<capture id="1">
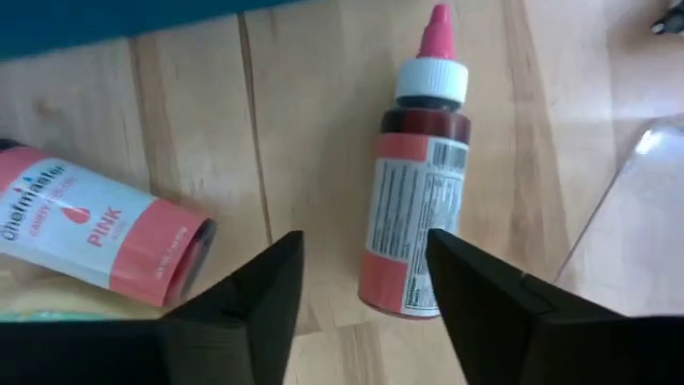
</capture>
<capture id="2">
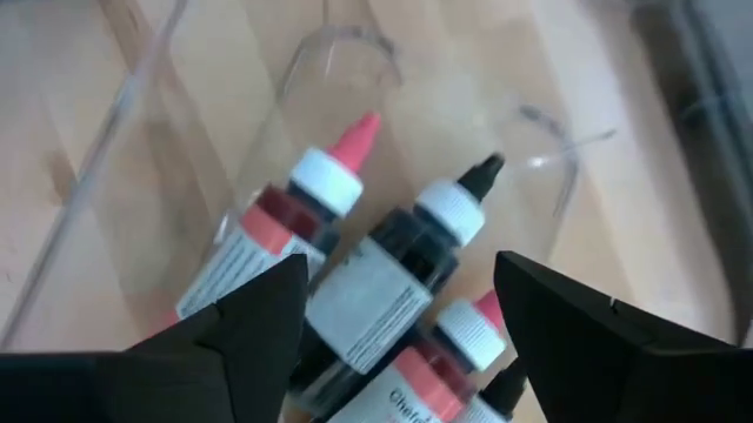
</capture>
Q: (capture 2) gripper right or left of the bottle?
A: right
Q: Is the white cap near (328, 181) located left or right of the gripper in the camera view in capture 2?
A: left
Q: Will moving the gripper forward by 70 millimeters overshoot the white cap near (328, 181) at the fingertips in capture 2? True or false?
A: true
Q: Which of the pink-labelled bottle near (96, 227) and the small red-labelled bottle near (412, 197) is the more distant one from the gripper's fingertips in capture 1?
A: the pink-labelled bottle
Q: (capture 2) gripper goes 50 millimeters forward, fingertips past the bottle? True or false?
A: true
